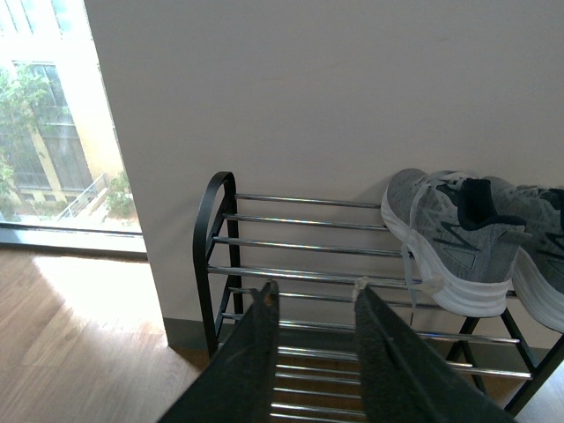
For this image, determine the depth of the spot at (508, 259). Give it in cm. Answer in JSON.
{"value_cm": 30.6}
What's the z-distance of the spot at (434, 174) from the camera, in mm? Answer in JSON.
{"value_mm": 424}
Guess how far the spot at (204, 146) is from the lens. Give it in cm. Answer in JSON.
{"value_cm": 54.4}
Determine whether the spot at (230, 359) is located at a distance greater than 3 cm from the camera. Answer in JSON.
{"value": true}
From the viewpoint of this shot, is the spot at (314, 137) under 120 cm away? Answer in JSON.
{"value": true}
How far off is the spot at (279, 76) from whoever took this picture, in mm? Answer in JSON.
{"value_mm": 476}
